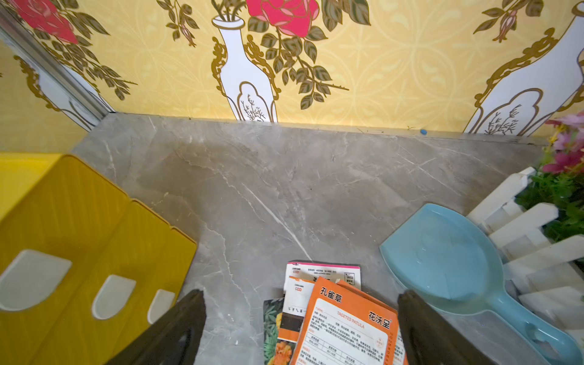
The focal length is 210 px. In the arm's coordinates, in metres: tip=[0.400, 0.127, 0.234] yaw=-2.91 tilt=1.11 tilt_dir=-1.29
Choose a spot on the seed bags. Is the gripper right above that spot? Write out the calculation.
Seed bags: pixel (344, 322)
Spot straight below the gripper: (315, 330)
Error right in the picture ~ 0.038 m
Error up in the picture ~ 0.009 m
Picture right, in the arm's axes = (cos(yaw), sin(yaw)) = (cos(-2.91), sin(-2.91)) = (-0.973, -0.230)
Picture up, in the arm's axes = (-sin(yaw), cos(yaw)) = (0.230, -0.973)
Move = error right * picture right + error up * picture up = 0.038 * (-0.973, -0.230) + 0.009 * (0.230, -0.973) = (-0.035, -0.017) m
New position = tip + move = (0.400, 0.127) + (-0.035, -0.017) = (0.365, 0.110) m
Distance to move = sqrt((-0.035)**2 + (-0.017)**2) = 0.039 m
Lined up (within 0.02 m)? 0.039 >= 0.02, so no
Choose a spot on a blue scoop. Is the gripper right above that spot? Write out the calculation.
Blue scoop: pixel (442, 252)
Spot straight below the gripper: (315, 330)
Error right in the picture ~ 0.196 m
Error up in the picture ~ 0.092 m
Picture right, in the arm's axes = (cos(yaw), sin(yaw)) = (cos(-2.91), sin(-2.91)) = (-0.973, -0.230)
Picture up, in the arm's axes = (-sin(yaw), cos(yaw)) = (0.230, -0.973)
Move = error right * picture right + error up * picture up = 0.196 * (-0.973, -0.230) + 0.092 * (0.230, -0.973) = (-0.170, -0.135) m
New position = tip + move = (0.400, 0.127) + (-0.170, -0.135) = (0.230, -0.008) m
Distance to move = sqrt((-0.170)**2 + (-0.135)**2) = 0.217 m
Lined up (within 0.02 m)? 0.217 >= 0.02, so no
